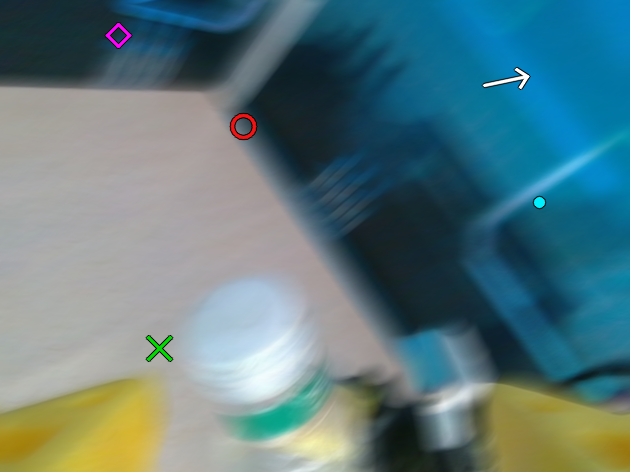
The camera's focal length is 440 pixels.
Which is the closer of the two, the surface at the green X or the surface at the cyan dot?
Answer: The surface at the green X.
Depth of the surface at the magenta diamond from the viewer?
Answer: 0.626 metres.
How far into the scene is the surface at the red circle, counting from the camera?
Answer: 0.885 metres.
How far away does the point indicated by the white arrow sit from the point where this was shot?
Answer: 0.623 metres.
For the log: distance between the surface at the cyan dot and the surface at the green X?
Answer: 0.568 metres.
